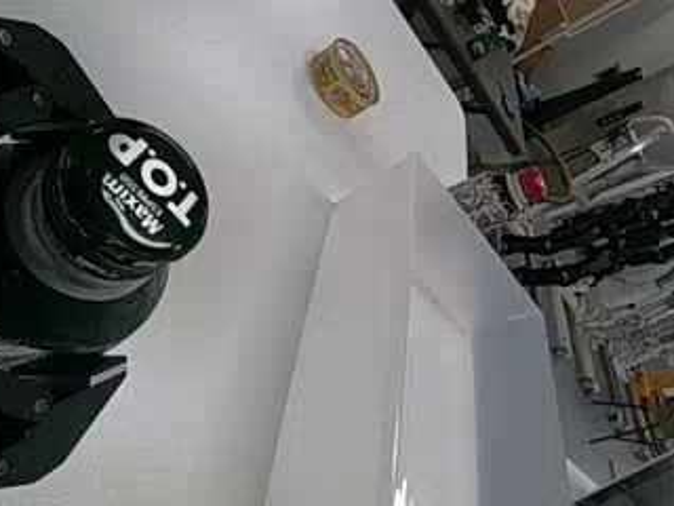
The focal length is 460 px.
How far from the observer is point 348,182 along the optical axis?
457 mm

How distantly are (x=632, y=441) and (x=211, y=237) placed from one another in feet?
17.125

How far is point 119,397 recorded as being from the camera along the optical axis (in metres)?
0.217

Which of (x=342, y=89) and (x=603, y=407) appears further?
(x=603, y=407)

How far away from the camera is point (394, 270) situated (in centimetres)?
30.5

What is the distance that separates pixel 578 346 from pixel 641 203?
1732 mm

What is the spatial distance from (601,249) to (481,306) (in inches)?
115.65

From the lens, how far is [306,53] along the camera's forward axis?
1.559 ft

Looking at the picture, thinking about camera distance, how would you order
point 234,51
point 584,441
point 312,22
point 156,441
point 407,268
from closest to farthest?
1. point 156,441
2. point 407,268
3. point 234,51
4. point 312,22
5. point 584,441

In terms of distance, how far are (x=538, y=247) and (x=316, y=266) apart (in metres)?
3.025

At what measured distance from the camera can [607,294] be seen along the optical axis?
14.374 feet

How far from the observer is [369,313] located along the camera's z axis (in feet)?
0.974

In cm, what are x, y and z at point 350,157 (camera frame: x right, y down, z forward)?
(1.4, -10.0, 47.6)

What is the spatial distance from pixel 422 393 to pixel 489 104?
4.005 feet

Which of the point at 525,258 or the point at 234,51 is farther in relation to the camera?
the point at 525,258

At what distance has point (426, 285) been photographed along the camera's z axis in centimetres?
48.7

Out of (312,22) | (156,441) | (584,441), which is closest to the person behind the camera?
(156,441)

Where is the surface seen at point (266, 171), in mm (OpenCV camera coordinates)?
(-56, -64, 360)

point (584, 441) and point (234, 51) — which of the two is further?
point (584, 441)

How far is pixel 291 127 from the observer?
0.409 meters

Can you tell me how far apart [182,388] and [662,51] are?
16.728ft

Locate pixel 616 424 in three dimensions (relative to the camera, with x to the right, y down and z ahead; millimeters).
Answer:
(2557, 1578, 4266)

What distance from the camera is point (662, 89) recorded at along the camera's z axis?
4053mm
